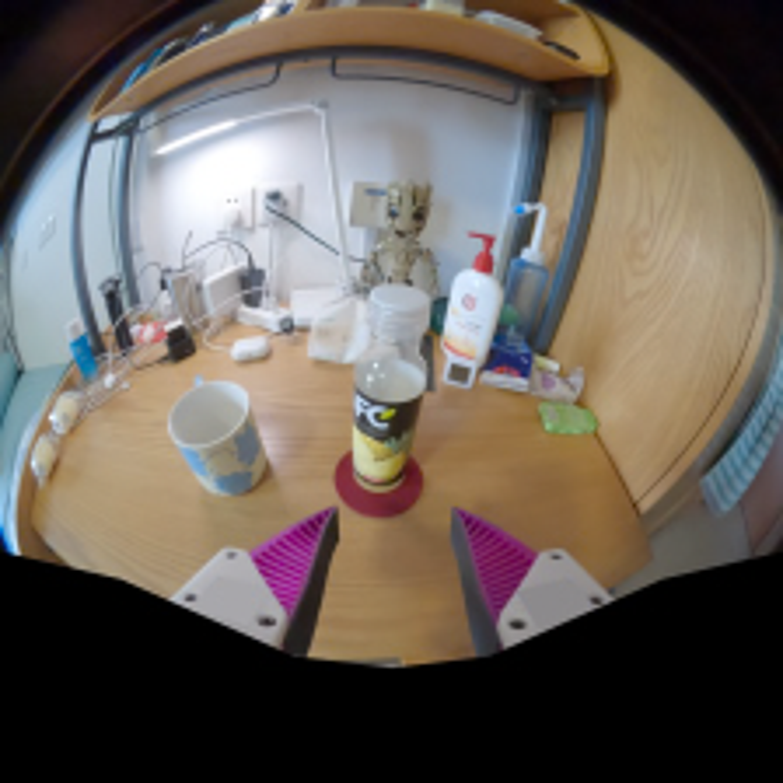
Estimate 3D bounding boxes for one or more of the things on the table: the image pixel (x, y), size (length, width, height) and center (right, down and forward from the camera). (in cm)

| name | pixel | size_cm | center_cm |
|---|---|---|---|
| blue and white mug | [211, 424] | [8.5, 8.3, 8.1] | [-16.3, 5.0, 25.2] |

